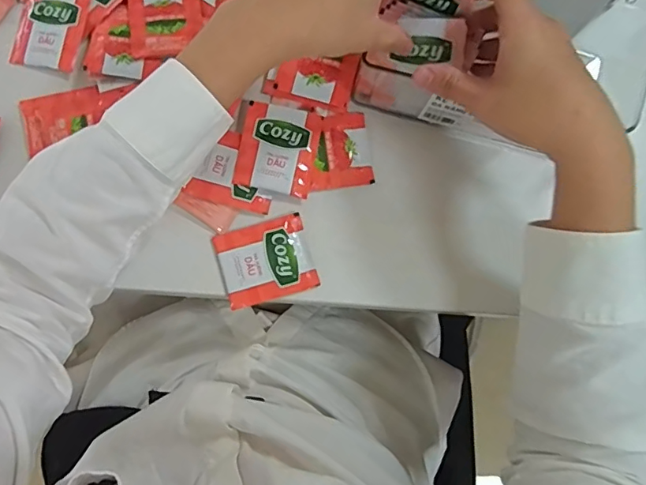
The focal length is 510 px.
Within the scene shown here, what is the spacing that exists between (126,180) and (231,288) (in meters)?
0.135

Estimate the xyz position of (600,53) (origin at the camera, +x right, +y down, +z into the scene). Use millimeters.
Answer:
(243, -167, 487)

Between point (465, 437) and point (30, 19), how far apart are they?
66.0 cm

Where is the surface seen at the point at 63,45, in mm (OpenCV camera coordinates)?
(-231, -175, 432)

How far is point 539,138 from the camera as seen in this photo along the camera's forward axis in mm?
336

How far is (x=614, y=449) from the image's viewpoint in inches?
13.65

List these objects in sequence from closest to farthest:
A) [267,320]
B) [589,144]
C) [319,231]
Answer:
[589,144] → [319,231] → [267,320]

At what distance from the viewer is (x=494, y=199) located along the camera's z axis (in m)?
0.449

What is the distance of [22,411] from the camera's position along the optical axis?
0.882 feet

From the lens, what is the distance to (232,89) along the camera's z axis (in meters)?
0.321

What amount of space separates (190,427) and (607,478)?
0.904 ft

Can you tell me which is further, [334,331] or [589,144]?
[334,331]

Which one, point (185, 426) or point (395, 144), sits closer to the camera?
point (185, 426)

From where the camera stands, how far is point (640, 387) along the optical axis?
34.2cm

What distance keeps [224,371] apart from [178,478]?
0.301ft

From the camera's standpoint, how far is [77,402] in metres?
0.493

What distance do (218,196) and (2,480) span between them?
0.820 ft

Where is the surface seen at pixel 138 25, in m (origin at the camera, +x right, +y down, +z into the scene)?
(-0.164, -0.191, 0.438)

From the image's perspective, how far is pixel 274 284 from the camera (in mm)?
411

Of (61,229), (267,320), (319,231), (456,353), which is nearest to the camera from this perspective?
(61,229)

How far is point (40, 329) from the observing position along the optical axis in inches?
12.19

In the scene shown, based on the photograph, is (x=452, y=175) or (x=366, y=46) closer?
(x=366, y=46)

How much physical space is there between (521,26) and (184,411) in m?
0.341
